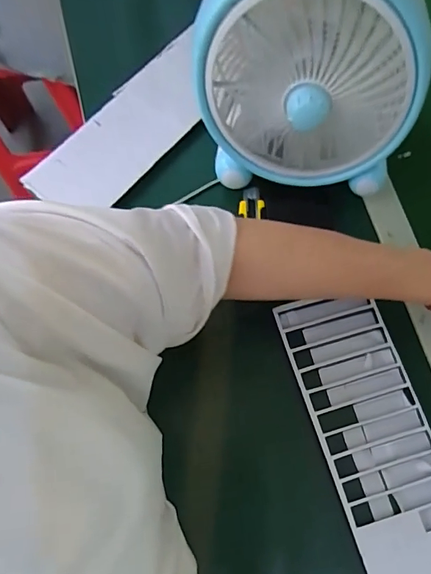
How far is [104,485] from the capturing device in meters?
0.271

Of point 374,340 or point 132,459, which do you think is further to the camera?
point 374,340

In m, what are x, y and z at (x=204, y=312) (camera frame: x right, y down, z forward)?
(-0.006, 0.028, 0.381)

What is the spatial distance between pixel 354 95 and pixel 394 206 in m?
0.165

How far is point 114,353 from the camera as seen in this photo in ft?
1.107

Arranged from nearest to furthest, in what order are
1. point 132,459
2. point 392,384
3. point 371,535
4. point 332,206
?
point 132,459
point 371,535
point 392,384
point 332,206

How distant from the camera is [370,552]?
341 mm

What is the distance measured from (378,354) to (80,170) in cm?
41.8

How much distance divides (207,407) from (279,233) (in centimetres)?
20.2

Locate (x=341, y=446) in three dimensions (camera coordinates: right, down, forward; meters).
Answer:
(0.126, 0.161, 0.389)

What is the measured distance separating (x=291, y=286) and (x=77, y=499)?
0.812 feet

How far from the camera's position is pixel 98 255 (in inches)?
12.17

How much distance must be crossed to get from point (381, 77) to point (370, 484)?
0.369 meters

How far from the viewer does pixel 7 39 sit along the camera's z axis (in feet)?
3.444

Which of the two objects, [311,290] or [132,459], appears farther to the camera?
[311,290]

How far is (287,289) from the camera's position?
404 mm

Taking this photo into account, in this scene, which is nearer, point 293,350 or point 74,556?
point 74,556

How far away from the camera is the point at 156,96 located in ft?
1.921

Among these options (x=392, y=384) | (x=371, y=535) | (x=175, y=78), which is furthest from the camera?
(x=175, y=78)

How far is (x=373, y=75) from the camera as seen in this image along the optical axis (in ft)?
1.304

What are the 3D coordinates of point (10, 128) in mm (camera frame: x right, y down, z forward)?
(-632, -469, 1625)

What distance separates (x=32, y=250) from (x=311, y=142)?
355mm

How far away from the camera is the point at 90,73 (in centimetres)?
123.0
